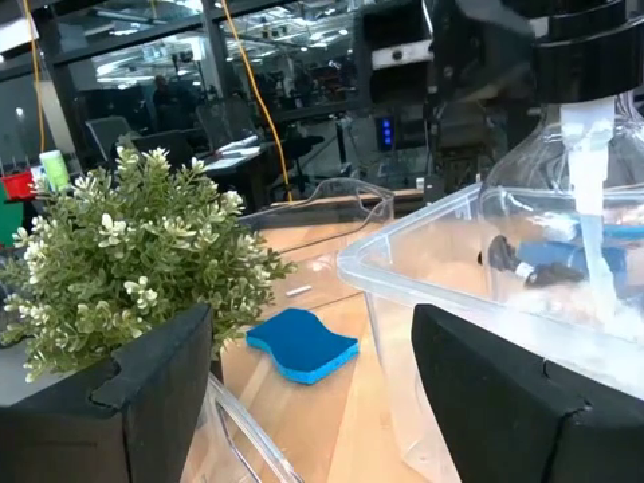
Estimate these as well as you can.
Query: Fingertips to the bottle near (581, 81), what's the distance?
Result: Right now, the bottle near (581, 81) is 15.7 cm from the gripper tips.
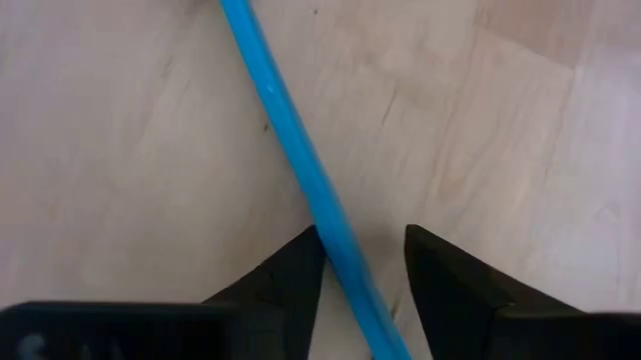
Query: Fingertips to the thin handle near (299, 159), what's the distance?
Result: Right now, the thin handle near (299, 159) is 3.4 cm from the gripper tips.
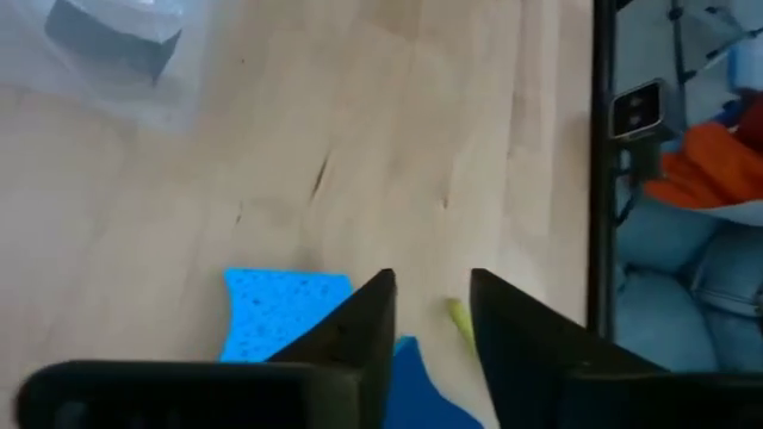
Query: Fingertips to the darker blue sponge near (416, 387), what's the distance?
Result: Right now, the darker blue sponge near (416, 387) is 14.4 cm from the gripper tips.
